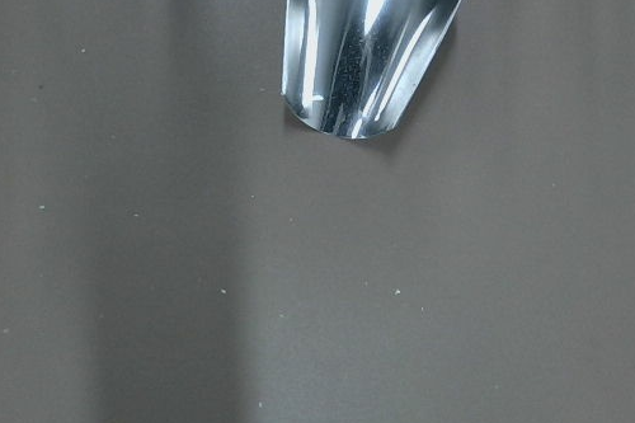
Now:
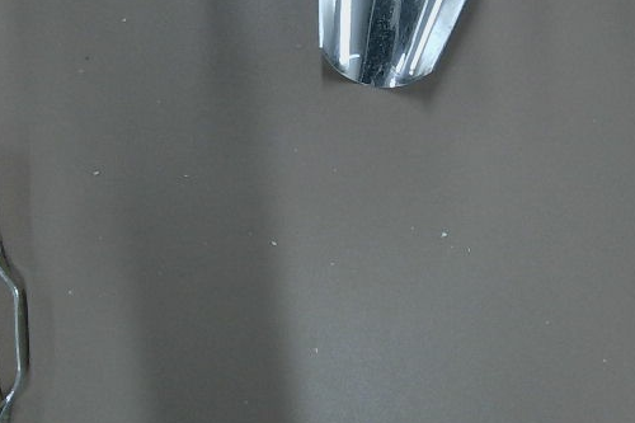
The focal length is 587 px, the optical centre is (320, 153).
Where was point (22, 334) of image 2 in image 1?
out of view
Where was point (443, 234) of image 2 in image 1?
[396, 291]
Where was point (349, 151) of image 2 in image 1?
[307, 200]
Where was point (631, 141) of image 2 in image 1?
[589, 207]
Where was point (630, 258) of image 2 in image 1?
[582, 324]
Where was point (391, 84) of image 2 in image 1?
[353, 135]
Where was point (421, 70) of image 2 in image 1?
[384, 123]
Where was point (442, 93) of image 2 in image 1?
[404, 146]
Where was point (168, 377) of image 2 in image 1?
out of view
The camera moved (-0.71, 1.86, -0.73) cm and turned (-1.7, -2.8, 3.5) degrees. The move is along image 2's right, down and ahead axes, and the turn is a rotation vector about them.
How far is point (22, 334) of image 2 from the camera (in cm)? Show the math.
In image 1: out of view, so can't triangulate
Estimated depth ≈ 36.3 cm
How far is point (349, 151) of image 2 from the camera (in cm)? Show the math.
In image 1: (307, 200)
Lens distortion: small
Without the rotation = (307, 200) rotated by (1.7, 2.8, -3.5) degrees = (338, 182)
Disparity in y = 182 − 151 = 31 px
Pixels from centre = 182 − 153 = 29 px
Depth = (focal length × move down − pixels from centre × move ahead) / disparity = (587 × 1.86 − 29 × (-0.73)) / 31 = (1091.82 − (-21.17)) / 31 = 1112.99 / 31 = 35.9 cm
